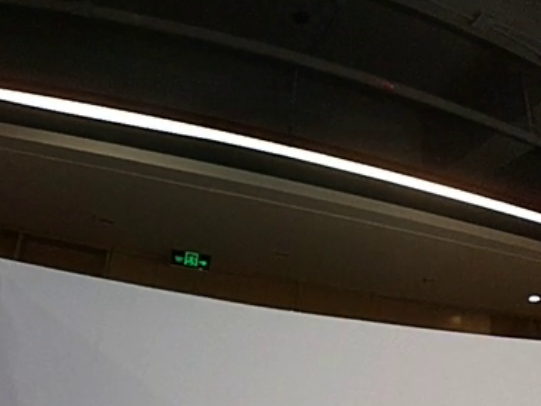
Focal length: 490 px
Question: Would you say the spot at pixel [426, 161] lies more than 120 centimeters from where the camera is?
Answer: yep

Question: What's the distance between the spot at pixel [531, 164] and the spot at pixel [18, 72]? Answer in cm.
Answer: ~317.2 centimeters

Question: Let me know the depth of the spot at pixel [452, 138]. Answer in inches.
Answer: ~115.3 inches

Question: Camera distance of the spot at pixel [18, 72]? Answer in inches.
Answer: ~99.0 inches

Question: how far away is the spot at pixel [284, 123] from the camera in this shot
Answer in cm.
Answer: ~285.9 centimeters

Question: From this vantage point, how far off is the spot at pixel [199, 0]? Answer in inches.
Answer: ~96.7 inches

